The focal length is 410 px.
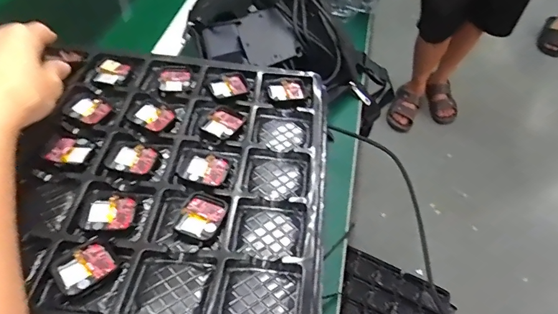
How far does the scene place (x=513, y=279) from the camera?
4.034 ft

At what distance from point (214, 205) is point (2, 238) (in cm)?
15.4

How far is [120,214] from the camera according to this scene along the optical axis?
0.346 metres

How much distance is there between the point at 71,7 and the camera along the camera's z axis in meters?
1.227

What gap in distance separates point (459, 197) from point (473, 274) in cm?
25.6

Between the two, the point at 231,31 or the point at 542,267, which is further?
the point at 542,267

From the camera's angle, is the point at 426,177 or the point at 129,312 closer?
the point at 129,312

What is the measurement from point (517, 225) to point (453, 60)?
645 millimetres

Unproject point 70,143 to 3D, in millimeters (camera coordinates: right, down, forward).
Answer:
(-199, -13, 392)

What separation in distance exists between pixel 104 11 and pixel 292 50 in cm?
102.0

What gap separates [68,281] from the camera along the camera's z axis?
303mm

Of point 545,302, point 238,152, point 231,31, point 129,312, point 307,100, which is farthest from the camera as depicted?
point 545,302

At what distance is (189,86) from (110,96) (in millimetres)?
83

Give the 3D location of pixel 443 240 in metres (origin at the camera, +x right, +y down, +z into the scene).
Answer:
(0.534, 0.272, 1.330)

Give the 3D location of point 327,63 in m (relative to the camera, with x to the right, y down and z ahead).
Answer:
(0.067, -0.130, 0.573)

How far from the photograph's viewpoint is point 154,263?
326mm

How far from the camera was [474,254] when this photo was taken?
130.7cm

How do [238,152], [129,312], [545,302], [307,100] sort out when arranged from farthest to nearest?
[545,302], [307,100], [238,152], [129,312]

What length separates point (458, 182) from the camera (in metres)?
1.427

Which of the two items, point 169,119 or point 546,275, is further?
point 546,275

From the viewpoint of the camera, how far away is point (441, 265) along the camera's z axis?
4.255 feet

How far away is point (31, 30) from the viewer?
37.5cm

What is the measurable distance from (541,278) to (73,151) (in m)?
1.318
